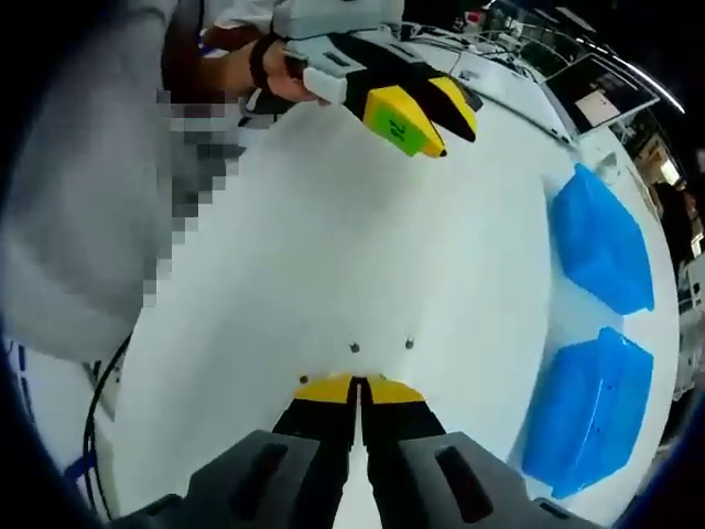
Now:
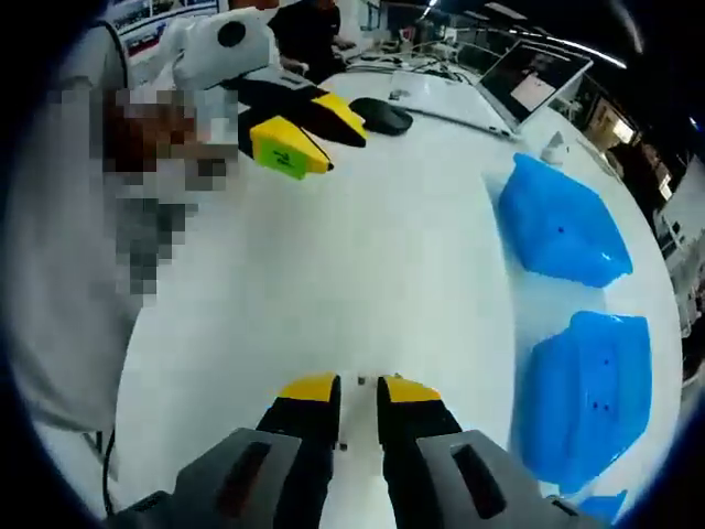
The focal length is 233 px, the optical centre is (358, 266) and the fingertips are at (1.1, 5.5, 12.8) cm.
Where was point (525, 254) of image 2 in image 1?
[567, 261]
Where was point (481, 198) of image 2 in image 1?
[538, 197]
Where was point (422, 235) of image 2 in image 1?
[474, 226]
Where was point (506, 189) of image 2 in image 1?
[560, 194]
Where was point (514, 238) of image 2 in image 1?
[560, 243]
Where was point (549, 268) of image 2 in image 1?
[584, 281]
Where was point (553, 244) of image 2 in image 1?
[592, 260]
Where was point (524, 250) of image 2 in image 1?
[567, 258]
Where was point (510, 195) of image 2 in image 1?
[564, 202]
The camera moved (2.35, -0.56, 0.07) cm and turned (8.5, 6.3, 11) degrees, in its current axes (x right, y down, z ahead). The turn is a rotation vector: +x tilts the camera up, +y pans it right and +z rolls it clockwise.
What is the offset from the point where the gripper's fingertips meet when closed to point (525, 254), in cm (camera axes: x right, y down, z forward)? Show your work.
In image 1: (567, 261)
Lens distortion: too large to triangulate
Depth by eye ≈ 17.0 cm
Right of the camera ≈ 15.1 cm
Down from the camera ≈ -1.1 cm
Offset = (right, down, depth) − fingertips = (15.1, -1.1, 17.0) − (1.1, 5.5, 12.8) = (14.0, -6.6, 4.2) cm
Would the fingertips close on that exact spot? no
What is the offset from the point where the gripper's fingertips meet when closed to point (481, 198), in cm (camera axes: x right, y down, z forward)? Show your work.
In image 1: (538, 197)
Lens distortion: too large to triangulate
Depth by eye ≈ 21.4 cm
Right of the camera ≈ 13.0 cm
Down from the camera ≈ -7.1 cm
Offset = (right, down, depth) − fingertips = (13.0, -7.1, 21.4) − (1.1, 5.5, 12.8) = (11.9, -12.6, 8.6) cm
Would the fingertips close on that exact spot? no
